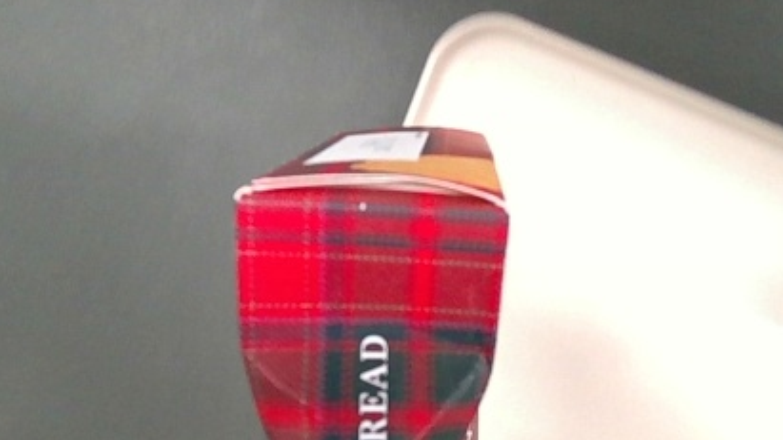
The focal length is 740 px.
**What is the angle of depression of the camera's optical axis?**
85°

